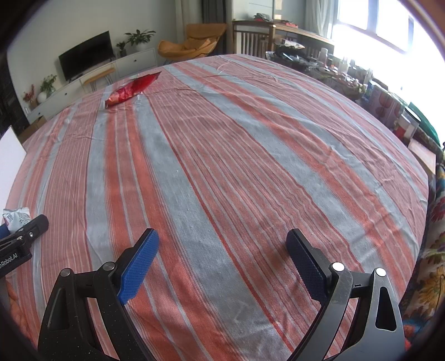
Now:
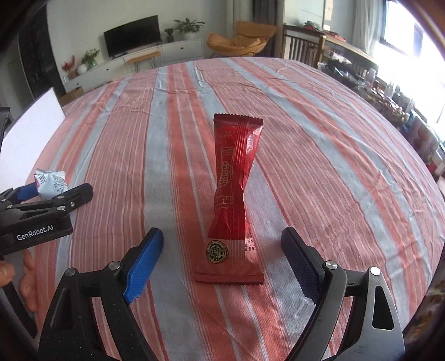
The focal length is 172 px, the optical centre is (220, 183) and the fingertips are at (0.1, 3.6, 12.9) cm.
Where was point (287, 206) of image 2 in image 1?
[212, 206]
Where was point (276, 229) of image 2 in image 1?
[201, 232]
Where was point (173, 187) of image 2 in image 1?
[108, 205]
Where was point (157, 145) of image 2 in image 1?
[95, 168]
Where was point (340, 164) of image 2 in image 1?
[278, 149]
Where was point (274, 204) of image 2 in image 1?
[197, 206]
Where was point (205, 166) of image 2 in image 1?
[133, 180]
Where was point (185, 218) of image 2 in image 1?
[118, 234]
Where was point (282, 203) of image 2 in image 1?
[206, 204]
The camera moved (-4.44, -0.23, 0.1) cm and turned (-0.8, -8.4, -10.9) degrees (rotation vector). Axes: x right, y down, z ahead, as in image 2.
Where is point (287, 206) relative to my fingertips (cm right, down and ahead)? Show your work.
Match in image 1: (212, 206)
Lens distortion: too large to triangulate
Depth ≈ 13.1 cm
Right of the camera ≈ 5.5 cm
Down from the camera ≈ 1.9 cm
From the fingertips = (right, down, depth) − fingertips = (5.5, 1.9, 13.1) − (0.1, 3.6, 12.9) = (5.4, -1.7, 0.2) cm
Between the fingers? no
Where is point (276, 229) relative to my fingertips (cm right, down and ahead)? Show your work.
Match in image 1: (201, 232)
Lens distortion: too large to triangulate
Depth ≈ 12.0 cm
Right of the camera ≈ 4.2 cm
Down from the camera ≈ 3.4 cm
From the fingertips = (right, down, depth) − fingertips = (4.2, 3.4, 12.0) − (0.1, 3.6, 12.9) = (4.1, -0.2, -0.9) cm
Between the fingers? maybe
